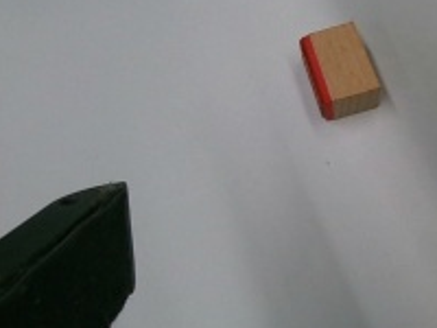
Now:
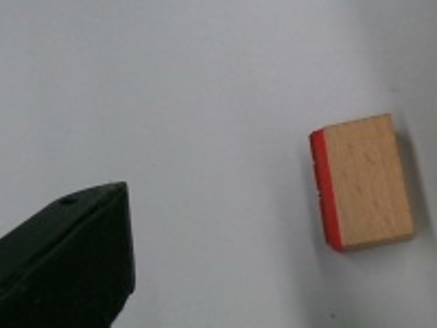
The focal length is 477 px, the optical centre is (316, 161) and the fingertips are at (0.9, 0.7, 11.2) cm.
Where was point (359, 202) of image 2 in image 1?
[340, 74]
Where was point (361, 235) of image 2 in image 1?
[344, 92]
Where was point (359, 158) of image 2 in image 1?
[337, 48]
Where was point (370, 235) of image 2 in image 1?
[350, 92]
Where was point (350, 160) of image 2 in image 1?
[331, 50]
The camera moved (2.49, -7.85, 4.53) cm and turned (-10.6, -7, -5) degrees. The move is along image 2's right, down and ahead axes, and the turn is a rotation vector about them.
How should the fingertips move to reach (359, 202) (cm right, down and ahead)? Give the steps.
In image 1: (340, 74)
Lens distortion: small
Corrected for the turn = (340, 74) rotated by (10.6, 7, 5) degrees = (414, -18)
Parallax in y = -18 − 202 = -220 px
Pixels from centre = -18 − 161 = -179 px
Depth = (focal length × move down − pixels from centre × move ahead) ÷ parallax = (477 × (-7.85) − (-179) × 4.53) ÷ (-220) = (-3744.45 − (-810.87)) ÷ (-220) = -2933.58 ÷ (-220) = 13.3 cm
Right of the camera = (x − centre x) × depth ÷ focal length = (359 − 316) × 13.3 ÷ 477 = 1.2 cm
Down from the camera = (y − centre y) × depth ÷ focal length = (202 − 161) × 13.3 ÷ 477 = 1.1 cm
From the fingertips = (right, down, depth) − fingertips = (1.2, 1.1, 13.3) − (0.9, 0.7, 11.2) = (0.3, 0.4, 2.1) cm
Between the fingers? no
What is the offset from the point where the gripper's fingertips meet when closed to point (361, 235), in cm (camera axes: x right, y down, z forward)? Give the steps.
In image 1: (344, 92)
Lens distortion: small
Corrected for the turn = (344, 92) rotated by (10.6, 7, 5) degrees = (416, 2)
Parallax in y = 2 − 235 = -233 px
Pixels from centre = 2 − 161 = -159 px
Depth = (focal length × move down − pixels from centre × move ahead) ÷ parallax = (477 × (-7.85) − (-159) × 4.53) ÷ (-233) = (-3744.45 − (-720.27)) ÷ (-233) = -3024.18 ÷ (-233) = 13.0 cm
Right of the camera = (x − centre x) × depth ÷ focal length = (361 − 316) × 13.0 ÷ 477 = 1.2 cm
Down from the camera = (y − centre y) × depth ÷ focal length = (235 − 161) × 13.0 ÷ 477 = 2.0 cm
From the fingertips = (right, down, depth) − fingertips = (1.2, 2.0, 13.0) − (0.9, 0.7, 11.2) = (0.3, 1.3, 1.8) cm
Between the fingers? no
